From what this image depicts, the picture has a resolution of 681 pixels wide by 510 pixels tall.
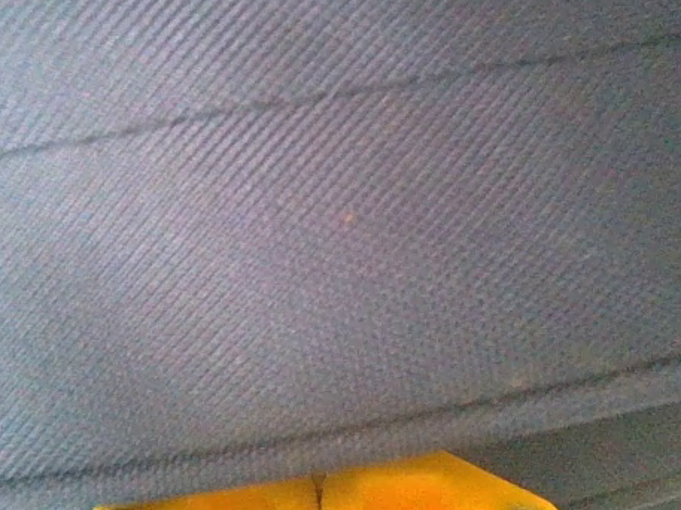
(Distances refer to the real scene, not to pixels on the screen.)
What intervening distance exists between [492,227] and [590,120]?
0.018 meters

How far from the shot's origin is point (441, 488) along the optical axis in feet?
0.232

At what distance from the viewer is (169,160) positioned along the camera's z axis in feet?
0.216

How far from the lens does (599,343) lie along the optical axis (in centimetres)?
7.2

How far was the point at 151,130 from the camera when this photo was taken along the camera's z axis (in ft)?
0.215

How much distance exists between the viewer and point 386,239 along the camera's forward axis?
0.226ft

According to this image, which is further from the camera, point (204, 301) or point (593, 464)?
point (593, 464)

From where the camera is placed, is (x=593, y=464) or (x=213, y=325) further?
(x=593, y=464)

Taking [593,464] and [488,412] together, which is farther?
[593,464]

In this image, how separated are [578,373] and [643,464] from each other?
3.6 cm

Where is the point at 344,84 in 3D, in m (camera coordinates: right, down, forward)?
(0.000, -0.020, 0.067)

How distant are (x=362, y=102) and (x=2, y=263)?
45 mm

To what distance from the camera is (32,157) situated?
0.065 metres

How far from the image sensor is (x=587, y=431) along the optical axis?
9.0 centimetres

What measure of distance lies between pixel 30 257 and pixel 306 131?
35mm

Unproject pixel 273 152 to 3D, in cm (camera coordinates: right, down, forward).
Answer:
(-0.8, -1.2, 6.7)

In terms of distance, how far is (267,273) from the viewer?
6.8 centimetres

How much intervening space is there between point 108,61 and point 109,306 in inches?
1.10

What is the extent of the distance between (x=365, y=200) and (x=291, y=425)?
0.090 feet

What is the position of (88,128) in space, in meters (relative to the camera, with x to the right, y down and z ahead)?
(-0.029, -0.014, 0.065)

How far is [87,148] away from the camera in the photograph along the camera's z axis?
6.5cm
